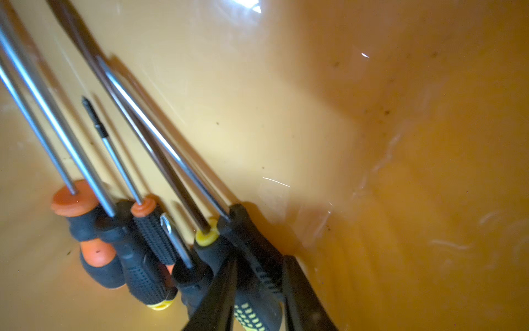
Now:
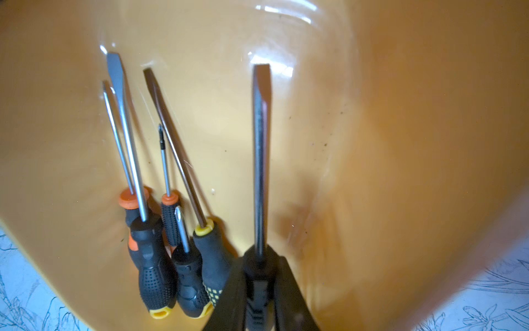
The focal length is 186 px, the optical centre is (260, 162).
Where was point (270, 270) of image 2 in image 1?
moved
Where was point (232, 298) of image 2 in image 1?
on the gripper
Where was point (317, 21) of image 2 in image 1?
out of view
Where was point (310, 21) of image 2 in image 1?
out of view
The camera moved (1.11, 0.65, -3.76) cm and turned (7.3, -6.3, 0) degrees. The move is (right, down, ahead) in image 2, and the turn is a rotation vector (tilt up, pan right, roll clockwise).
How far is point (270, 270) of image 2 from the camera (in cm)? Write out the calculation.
Match in image 1: it moved, so can't triangulate
Depth ≈ 7.8 cm
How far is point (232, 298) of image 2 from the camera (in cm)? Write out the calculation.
Match in image 1: it moves with the camera, so can't triangulate
Depth ≈ 6.8 cm
